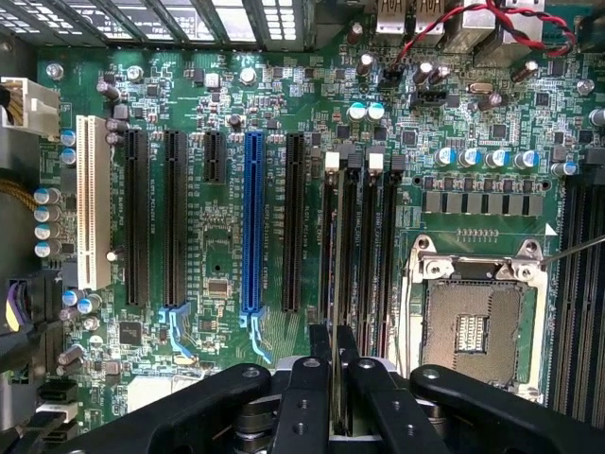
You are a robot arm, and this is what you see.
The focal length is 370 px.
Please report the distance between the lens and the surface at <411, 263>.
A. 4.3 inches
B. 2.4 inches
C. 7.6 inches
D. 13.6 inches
C.
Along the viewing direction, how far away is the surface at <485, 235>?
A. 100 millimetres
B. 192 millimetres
B.
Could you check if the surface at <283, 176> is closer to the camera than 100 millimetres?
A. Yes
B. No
B.
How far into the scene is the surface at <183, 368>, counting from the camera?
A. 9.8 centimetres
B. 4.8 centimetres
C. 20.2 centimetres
C.
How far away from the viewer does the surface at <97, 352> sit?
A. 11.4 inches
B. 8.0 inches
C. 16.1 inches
B.
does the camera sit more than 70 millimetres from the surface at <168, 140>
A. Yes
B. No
A.
